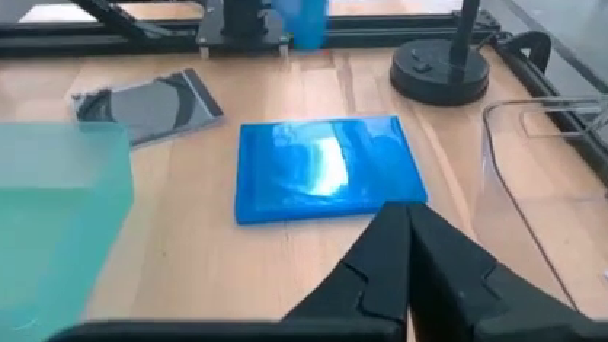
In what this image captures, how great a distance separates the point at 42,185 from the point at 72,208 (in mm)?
47

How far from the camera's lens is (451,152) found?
0.486 m

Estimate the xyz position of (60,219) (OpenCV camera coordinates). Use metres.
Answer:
(-0.207, 0.041, 0.432)

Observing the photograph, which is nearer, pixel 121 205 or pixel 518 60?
pixel 121 205

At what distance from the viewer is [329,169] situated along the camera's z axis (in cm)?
45.9

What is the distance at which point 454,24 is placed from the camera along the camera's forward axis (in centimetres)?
70.4

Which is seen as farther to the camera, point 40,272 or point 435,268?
point 40,272

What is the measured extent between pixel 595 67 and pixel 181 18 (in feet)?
8.217

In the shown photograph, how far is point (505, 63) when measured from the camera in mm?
629

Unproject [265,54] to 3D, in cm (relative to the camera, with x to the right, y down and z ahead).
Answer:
(-5.1, -16.2, 65.9)

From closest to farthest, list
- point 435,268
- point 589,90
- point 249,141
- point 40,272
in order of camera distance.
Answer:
1. point 435,268
2. point 40,272
3. point 249,141
4. point 589,90

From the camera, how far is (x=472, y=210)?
1.380 ft

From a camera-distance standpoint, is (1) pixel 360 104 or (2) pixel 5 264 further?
(1) pixel 360 104

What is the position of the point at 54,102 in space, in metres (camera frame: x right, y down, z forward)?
(-0.285, -0.080, 0.578)

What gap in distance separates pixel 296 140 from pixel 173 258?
0.562 ft

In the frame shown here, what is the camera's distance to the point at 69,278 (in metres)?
0.338

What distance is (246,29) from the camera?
2.151ft

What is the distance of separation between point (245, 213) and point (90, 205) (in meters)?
0.119

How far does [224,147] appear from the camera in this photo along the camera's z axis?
19.80 inches

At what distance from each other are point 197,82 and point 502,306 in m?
0.574

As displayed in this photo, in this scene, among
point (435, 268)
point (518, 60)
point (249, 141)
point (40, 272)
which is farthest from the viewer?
point (518, 60)

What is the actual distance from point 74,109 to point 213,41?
190 millimetres

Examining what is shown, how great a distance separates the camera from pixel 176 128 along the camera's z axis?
524 mm
